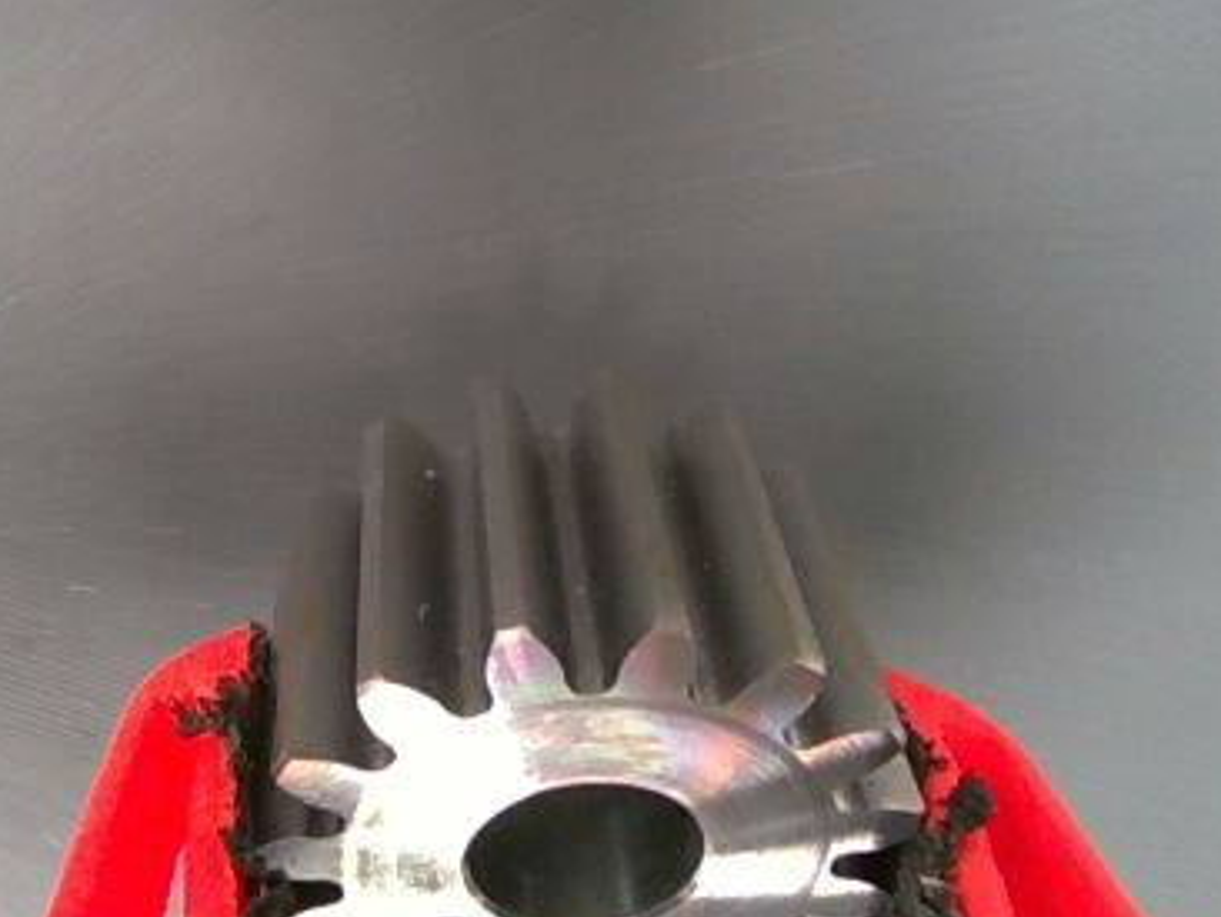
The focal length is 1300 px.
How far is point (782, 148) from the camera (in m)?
0.120
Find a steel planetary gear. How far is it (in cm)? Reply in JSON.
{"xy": [592, 761], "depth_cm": 7.6}
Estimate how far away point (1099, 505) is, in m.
0.144
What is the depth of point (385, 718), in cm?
7.4
